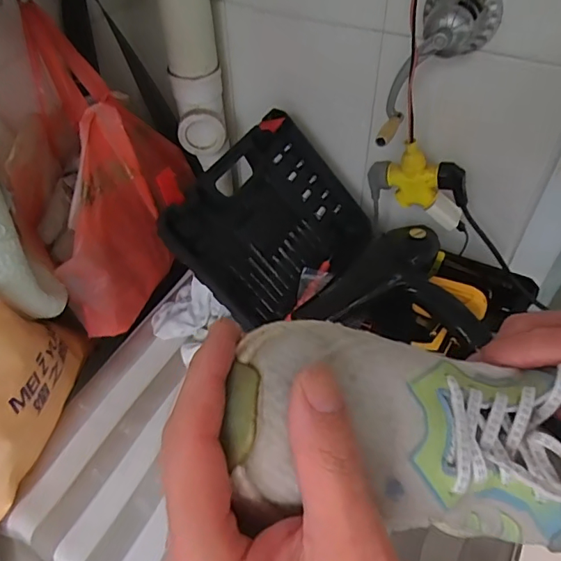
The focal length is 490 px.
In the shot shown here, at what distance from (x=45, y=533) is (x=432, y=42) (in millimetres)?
688

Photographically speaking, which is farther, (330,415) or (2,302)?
(2,302)

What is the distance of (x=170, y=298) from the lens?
2.430 feet

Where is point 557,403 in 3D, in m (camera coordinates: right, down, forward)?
(0.142, 0.063, 0.253)

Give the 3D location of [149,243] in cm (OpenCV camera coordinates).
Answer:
(-18.5, -5.3, 70.0)

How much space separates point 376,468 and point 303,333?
66 millimetres

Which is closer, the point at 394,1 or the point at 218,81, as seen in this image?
the point at 394,1

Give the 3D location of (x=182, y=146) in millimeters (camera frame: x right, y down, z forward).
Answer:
(-154, -211, 776)

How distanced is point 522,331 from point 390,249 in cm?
37.8

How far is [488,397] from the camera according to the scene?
249mm

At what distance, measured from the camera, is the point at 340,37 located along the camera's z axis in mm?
685

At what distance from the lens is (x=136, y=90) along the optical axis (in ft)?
2.295

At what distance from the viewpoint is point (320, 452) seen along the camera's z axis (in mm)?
172

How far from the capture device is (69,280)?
628 mm

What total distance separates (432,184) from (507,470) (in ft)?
1.637

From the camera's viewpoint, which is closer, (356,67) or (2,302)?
(2,302)

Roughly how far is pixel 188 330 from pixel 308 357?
50.2cm

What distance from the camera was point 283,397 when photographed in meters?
0.190

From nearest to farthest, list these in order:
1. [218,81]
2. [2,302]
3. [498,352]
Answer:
1. [498,352]
2. [2,302]
3. [218,81]

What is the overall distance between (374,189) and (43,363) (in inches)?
19.07

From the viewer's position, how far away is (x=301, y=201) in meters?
0.753

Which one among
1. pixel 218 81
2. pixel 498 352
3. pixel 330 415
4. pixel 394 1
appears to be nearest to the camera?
pixel 330 415

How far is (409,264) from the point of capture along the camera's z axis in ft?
2.192
